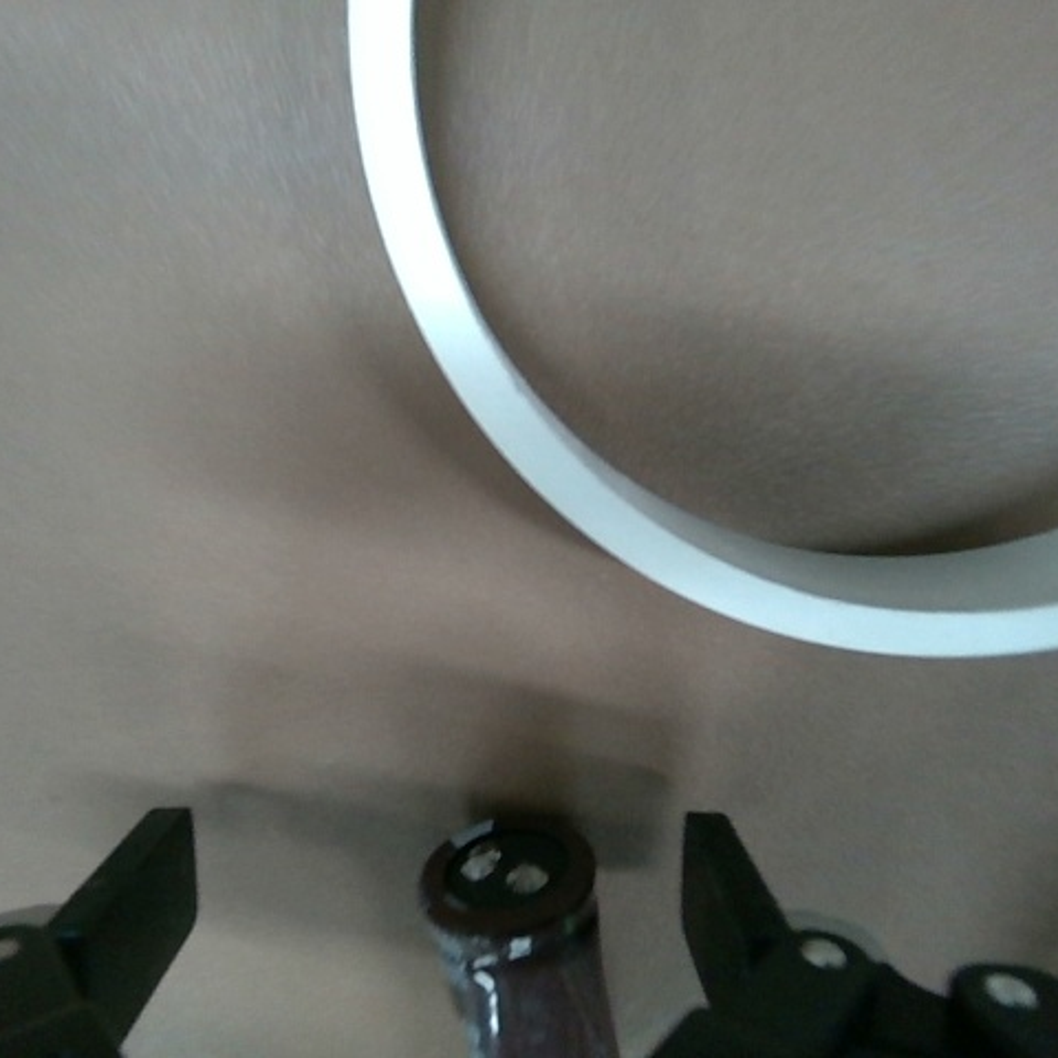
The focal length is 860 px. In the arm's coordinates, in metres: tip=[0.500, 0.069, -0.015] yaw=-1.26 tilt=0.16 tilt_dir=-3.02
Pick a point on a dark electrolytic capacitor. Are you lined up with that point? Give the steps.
Dark electrolytic capacitor: at (508, 887)
Spot straight below the gripper: (438, 861)
Offset right in the image ≈ 0.014 m
Offset up in the image ≈ 0.010 m, ignoring height (the point only appears below the landing spot because of the viewpoint)
Image right, in the arm's axes = (cos(yaw), sin(yaw)) = (cos(-1.26), sin(-1.26)) = (0.306, -0.952)
Image up, in the arm's axes = (-sin(yaw), cos(yaw)) = (0.952, 0.306)
Move = offset right × image right + offset up × image up = 0.014 × (0.306, -0.952) + 0.010 × (0.952, 0.306) = (0.014, -0.010) m
New position = tip + move = (0.500, 0.069) + (0.014, -0.010) = (0.514, 0.059) m
Length of the move = √(0.014² + (-0.010)²) = 0.017 m
Lined up (within 0.02 m)? 0.017 < 0.02, so yes
